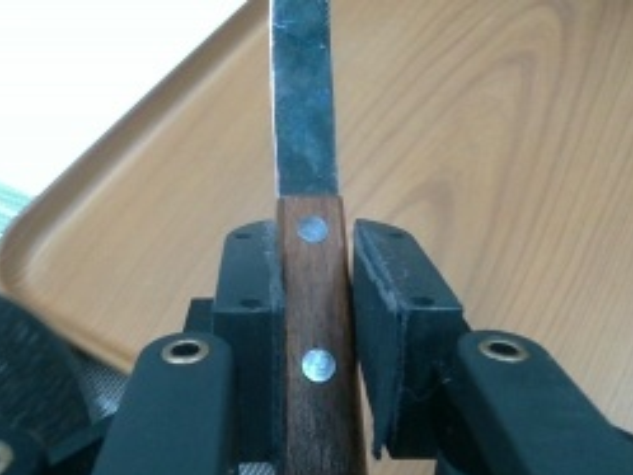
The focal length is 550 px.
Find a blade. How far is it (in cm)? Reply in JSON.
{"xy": [306, 148], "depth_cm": 11.9}
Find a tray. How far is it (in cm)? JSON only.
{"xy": [583, 138], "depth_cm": 20.4}
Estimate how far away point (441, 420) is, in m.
0.082
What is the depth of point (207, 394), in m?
0.068
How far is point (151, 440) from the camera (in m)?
0.061
